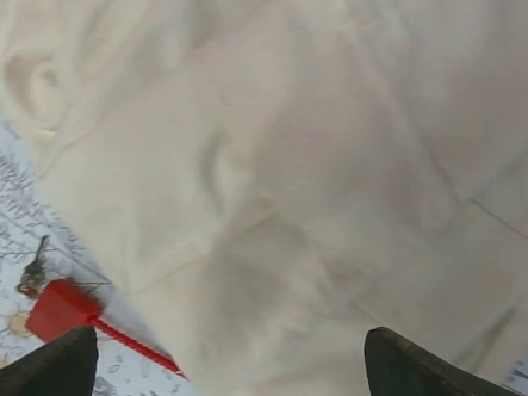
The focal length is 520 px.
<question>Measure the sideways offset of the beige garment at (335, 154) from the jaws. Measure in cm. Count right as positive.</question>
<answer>4.1</answer>
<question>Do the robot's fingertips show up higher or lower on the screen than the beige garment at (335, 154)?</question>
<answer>lower</answer>
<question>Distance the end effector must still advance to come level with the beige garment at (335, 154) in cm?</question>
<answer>8.6</answer>
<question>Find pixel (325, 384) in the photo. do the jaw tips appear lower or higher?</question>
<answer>higher</answer>
